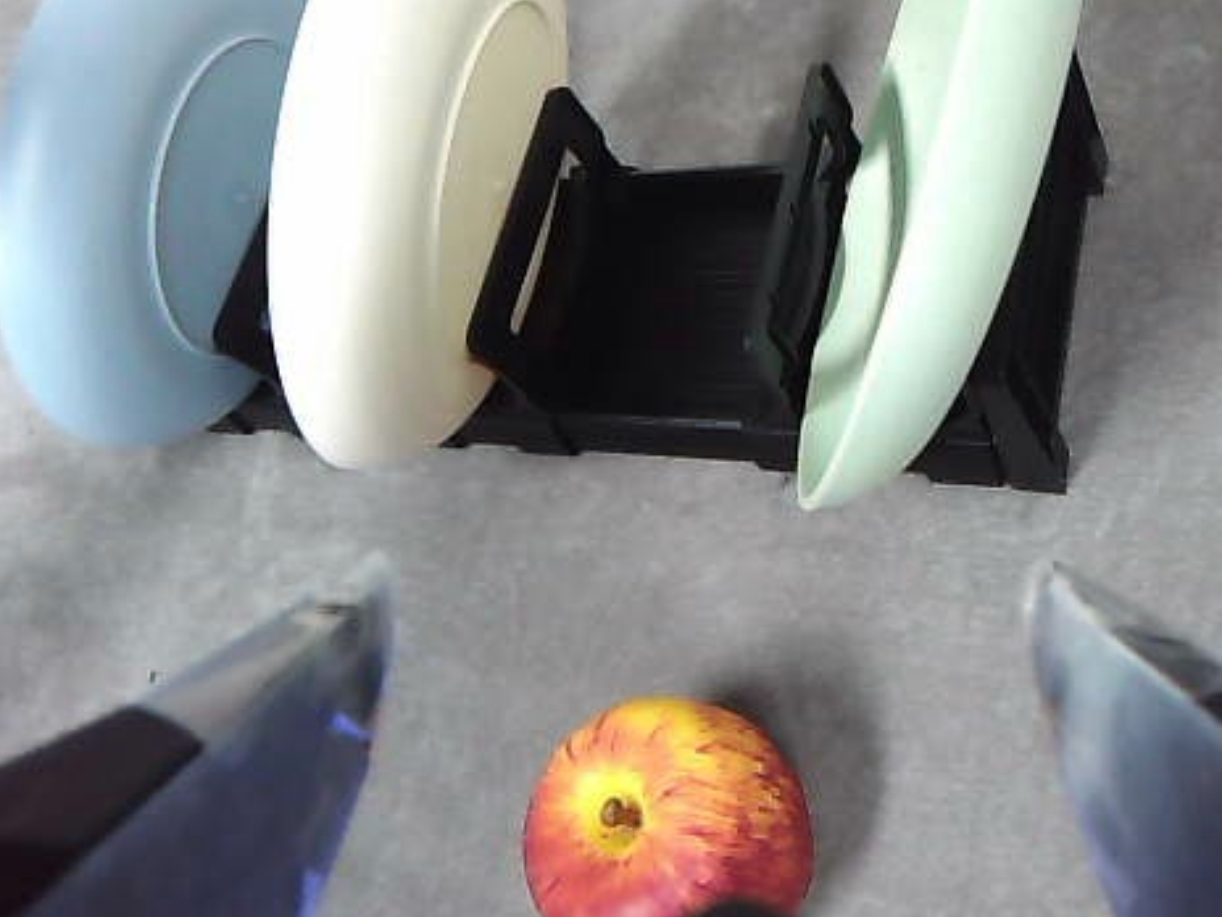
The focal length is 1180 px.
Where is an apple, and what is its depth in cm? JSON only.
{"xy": [670, 807], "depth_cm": 29.5}
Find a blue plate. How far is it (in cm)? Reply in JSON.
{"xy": [143, 106], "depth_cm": 38.6}
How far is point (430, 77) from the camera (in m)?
0.313
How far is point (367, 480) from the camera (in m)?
0.475
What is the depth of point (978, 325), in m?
0.247
